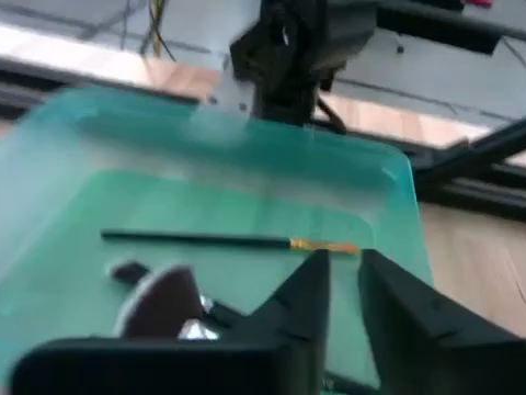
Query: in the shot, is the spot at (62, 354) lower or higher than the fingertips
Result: Lower.
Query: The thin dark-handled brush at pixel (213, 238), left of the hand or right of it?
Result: Left.
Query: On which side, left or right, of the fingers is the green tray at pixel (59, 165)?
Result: Left.
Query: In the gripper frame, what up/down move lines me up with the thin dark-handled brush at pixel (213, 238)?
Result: Down by 59 mm.
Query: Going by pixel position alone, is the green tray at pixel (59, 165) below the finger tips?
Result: No.
